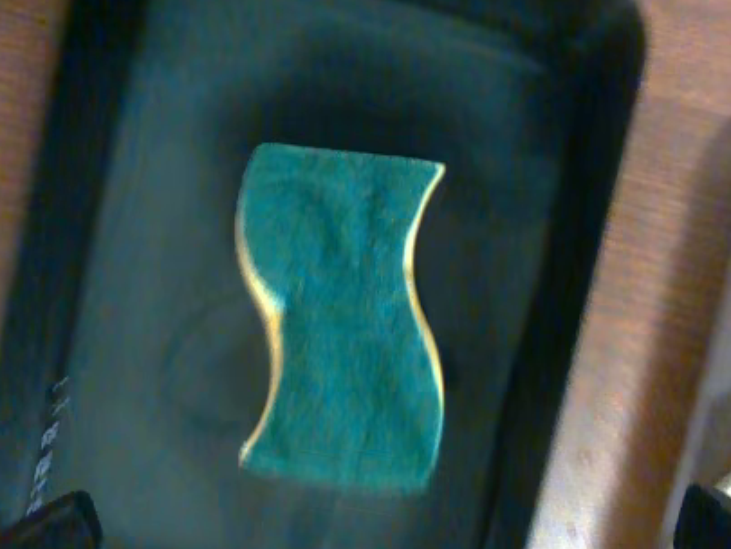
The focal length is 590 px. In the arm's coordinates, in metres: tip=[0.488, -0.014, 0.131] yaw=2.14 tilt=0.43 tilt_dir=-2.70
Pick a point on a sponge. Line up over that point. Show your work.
Sponge: pixel (333, 203)
Going straight down, the gripper lands at: (371, 402)
Gap right in the image ≈ -0.013 m
Gap up in the image ≈ 0.068 m
Image right, in the arm's axes = (cos(yaw), sin(yaw)) = (cos(2.14), sin(2.14)) = (-0.539, 0.842)
Image up, in the arm's axes = (-sin(yaw), cos(yaw)) = (-0.842, -0.539)
Move = gap right × image right + gap up × image up = -0.013 × (-0.539, 0.842) + 0.068 × (-0.842, -0.539) = (-0.050, -0.048) m
New position = tip + move = (0.488, -0.014) + (-0.050, -0.048) = (0.438, -0.062) m
Length of the move = √((-0.050)² + (-0.048)²) = 0.069 m
Already lined up (within 0.02 m)? 0.069 ≥ 0.02, so no
